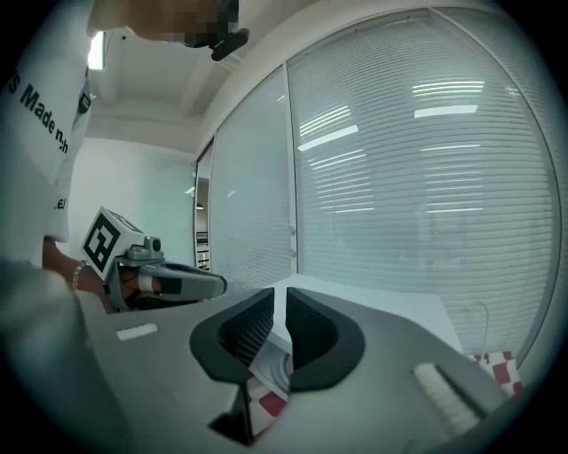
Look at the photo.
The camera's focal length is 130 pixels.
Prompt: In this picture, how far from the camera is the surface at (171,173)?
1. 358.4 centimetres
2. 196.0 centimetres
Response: 2

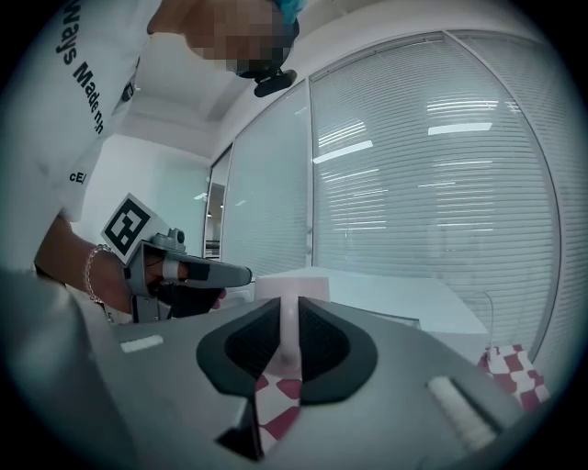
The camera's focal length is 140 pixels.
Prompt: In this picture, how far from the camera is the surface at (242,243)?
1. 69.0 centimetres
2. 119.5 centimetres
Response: 2

